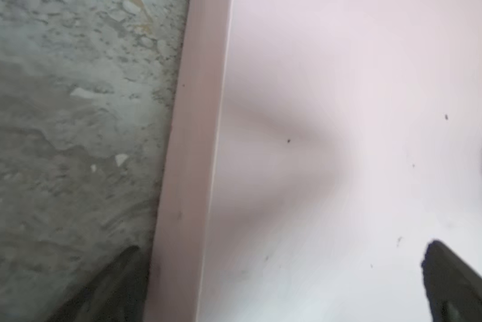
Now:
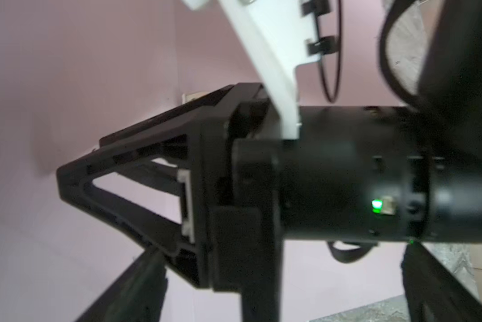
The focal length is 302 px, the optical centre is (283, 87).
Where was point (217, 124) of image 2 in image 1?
moved
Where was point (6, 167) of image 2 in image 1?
[173, 119]
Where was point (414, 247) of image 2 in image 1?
on the gripper
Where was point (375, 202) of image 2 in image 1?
out of view
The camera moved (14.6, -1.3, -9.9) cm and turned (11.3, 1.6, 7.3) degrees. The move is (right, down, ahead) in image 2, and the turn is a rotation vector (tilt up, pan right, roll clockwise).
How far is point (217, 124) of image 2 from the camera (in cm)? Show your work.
Match in image 1: it moved, so can't triangulate
Depth by eye: about 10.9 cm
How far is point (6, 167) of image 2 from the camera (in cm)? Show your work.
Match in image 1: (173, 119)
Lens distortion: small, but non-square pixels can throw off triangulation
Depth by eye: about 20.1 cm
